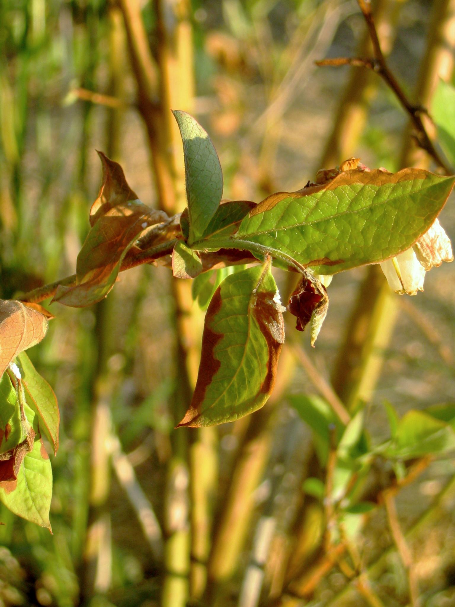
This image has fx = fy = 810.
> Find the distance between the small green leaflet at (238,349) and the camera. No need to be exact.
18 cm
> depth of the dried brown flower remnant
No need to be exact.
18 cm
> The brown dried leaf at (110,189) is how far from the camera? No need to be exact.
20 cm
